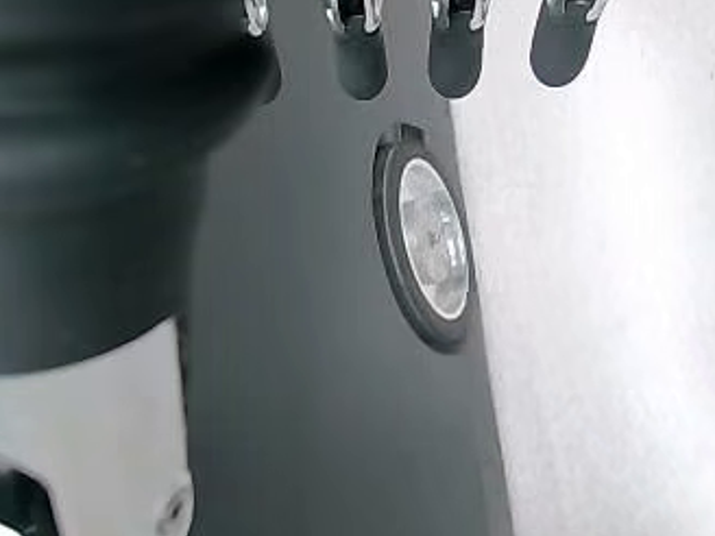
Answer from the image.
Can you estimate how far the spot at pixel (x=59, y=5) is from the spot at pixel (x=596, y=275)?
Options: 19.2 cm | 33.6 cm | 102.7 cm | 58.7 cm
58.7 cm

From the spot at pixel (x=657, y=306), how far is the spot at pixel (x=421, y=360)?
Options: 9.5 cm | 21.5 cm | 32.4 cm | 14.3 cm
21.5 cm

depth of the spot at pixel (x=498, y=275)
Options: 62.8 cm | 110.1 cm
62.8 cm

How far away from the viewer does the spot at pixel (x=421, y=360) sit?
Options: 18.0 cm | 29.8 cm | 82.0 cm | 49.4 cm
49.4 cm

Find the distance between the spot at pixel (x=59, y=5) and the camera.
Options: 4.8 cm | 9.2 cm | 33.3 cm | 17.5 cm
4.8 cm

